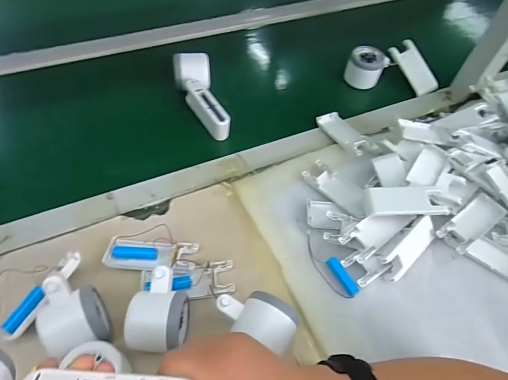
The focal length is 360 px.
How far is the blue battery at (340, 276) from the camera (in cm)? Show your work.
Edge pixels: (329, 258), (356, 294)
Physical size ≈ 5.4 cm
Size in pixels = √((356 − 329)² + (294 − 258)²) = 45 px
Depth = focal length × physical size ÷ size in pixels = 360 × 5.4 ÷ 45 = 43.2 cm
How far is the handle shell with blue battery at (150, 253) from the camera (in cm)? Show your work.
Edge pixels: (108, 245), (197, 252)
Physical size ≈ 10.7 cm
Size in pixels = √((197 − 108)² + (252 − 245)²) = 89 px
Depth = focal length × physical size ÷ size in pixels = 360 × 10.7 ÷ 89 = 43.3 cm
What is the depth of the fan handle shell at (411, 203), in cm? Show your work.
Edge pixels: (363, 208), (447, 207)
Physical size ≈ 10.7 cm
Size in pixels = √((447 − 363)² + (208 − 207)²) = 84 px
Depth = focal length × physical size ÷ size in pixels = 360 × 10.7 ÷ 84 = 45.9 cm
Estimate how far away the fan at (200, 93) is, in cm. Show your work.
Edge pixels: (185, 53), (217, 141)
Physical size ≈ 14.6 cm
Size in pixels = √((217 − 185)² + (141 − 53)²) = 94 px
Depth = focal length × physical size ÷ size in pixels = 360 × 14.6 ÷ 94 = 55.9 cm
